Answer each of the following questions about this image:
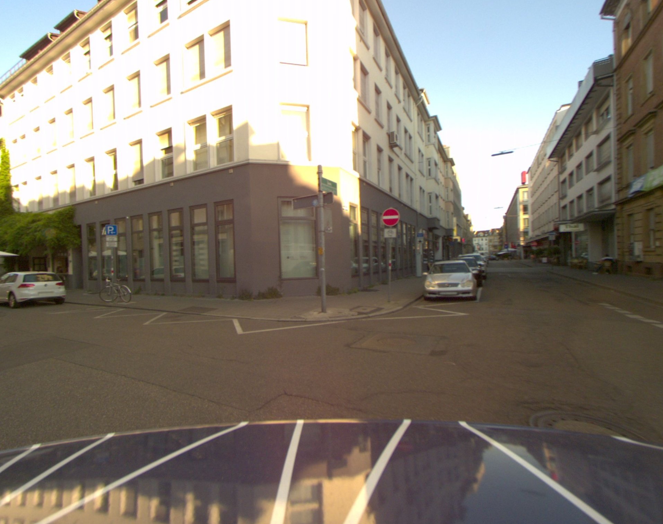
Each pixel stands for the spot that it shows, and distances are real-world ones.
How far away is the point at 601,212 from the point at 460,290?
687 inches

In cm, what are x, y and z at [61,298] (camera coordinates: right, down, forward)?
(-1147, 154, 1226)

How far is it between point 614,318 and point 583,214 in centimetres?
2421

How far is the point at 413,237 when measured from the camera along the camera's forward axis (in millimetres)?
24679

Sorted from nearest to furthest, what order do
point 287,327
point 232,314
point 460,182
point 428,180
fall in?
point 287,327, point 232,314, point 428,180, point 460,182

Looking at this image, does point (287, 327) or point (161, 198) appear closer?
point (287, 327)

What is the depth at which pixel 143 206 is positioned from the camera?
46.4ft

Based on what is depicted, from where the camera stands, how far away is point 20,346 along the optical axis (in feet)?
20.3

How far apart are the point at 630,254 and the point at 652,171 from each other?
14.3 feet

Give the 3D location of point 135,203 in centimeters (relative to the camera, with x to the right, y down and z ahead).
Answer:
(-958, -284, 1441)

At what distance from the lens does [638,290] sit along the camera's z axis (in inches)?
557

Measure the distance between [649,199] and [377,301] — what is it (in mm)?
16124

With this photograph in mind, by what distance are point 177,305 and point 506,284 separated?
1661 centimetres

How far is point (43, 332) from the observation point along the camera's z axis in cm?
742

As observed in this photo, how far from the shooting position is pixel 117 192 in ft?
50.3

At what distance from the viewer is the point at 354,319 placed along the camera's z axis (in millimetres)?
8740

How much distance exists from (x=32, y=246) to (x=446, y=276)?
887 inches

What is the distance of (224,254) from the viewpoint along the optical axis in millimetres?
12622

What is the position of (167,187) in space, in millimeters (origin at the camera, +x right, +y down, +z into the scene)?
(-7362, -3312, 13355)

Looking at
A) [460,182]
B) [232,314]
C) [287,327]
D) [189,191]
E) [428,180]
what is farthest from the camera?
[460,182]

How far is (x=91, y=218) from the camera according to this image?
16255 mm

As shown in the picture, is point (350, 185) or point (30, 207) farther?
point (30, 207)

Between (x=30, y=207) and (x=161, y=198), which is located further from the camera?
(x=30, y=207)
